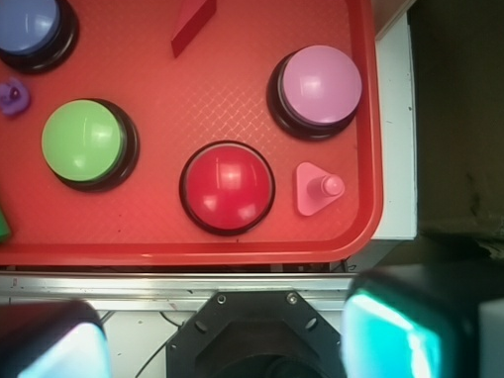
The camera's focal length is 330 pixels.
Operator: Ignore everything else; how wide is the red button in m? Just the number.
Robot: 0.080
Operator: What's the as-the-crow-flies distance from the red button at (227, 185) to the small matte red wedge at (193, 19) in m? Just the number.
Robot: 0.155
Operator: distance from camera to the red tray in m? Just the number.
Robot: 0.297
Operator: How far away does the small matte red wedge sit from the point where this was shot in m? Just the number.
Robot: 0.289
